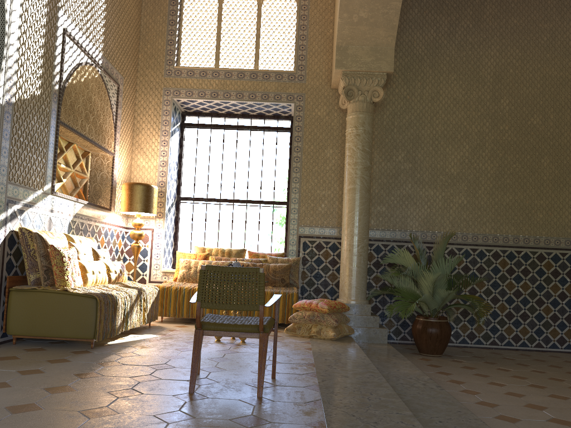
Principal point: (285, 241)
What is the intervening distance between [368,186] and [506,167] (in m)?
3.39

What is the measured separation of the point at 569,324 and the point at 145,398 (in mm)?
9972

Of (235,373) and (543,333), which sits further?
(543,333)

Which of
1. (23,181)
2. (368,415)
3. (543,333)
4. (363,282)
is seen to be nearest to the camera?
(368,415)

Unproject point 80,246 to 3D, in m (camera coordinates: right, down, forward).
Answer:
(-3.24, 0.07, 7.79)

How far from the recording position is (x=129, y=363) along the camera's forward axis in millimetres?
5782

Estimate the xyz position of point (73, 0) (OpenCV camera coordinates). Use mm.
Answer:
(-3509, -3992, 8164)

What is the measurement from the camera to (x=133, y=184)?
10145 millimetres

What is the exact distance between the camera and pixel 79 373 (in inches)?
204

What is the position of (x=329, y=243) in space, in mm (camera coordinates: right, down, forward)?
(999, 51, 11127)

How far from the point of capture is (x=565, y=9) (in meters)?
11.3

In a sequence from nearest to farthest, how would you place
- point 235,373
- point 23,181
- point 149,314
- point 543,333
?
point 235,373 → point 23,181 → point 149,314 → point 543,333

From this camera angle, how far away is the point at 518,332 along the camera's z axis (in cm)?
1093

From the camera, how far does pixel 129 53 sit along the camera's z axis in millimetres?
10848

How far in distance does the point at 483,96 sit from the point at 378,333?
595 cm

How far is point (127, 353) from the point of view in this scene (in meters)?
6.40

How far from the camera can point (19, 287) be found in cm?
653

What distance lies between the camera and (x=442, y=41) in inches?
445

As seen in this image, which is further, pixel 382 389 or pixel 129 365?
pixel 129 365

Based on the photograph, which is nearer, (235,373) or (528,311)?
(235,373)

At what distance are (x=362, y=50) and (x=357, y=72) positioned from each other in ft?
1.47

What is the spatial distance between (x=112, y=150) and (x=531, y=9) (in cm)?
988

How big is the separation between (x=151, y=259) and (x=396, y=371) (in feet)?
20.9
